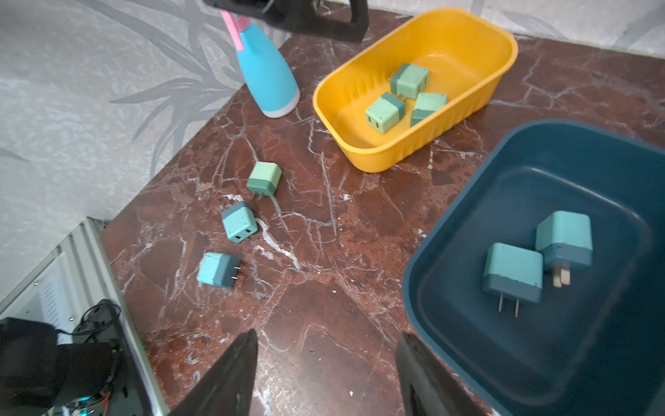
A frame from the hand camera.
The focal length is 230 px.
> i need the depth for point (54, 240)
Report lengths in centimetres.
47.8 cm
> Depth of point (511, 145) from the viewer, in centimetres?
24.9 cm
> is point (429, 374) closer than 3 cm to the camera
nope
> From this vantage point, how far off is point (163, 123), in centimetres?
51.6 cm
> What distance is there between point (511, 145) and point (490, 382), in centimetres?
21.9 cm
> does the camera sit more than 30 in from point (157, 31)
nope
